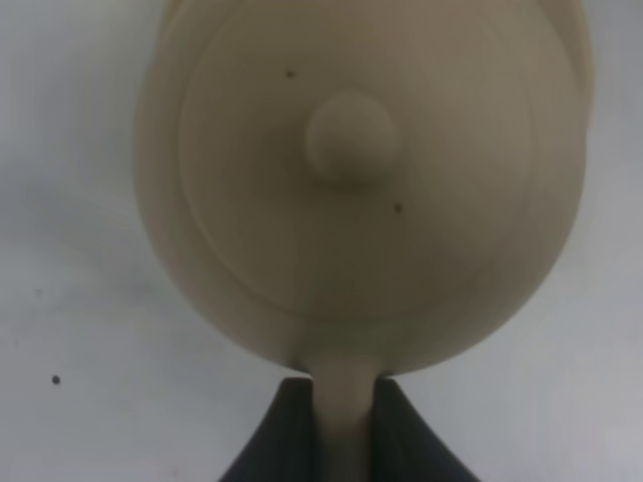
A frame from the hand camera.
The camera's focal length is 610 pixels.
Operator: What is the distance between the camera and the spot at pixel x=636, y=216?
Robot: ~0.167 metres
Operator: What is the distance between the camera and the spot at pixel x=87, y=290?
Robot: ~0.175 metres
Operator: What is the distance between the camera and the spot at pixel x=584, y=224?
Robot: ~0.169 metres
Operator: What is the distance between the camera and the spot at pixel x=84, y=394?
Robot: ~0.184 metres
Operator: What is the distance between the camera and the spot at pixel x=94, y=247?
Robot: ~0.172 metres
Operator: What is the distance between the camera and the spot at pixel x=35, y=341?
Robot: ~0.180 metres
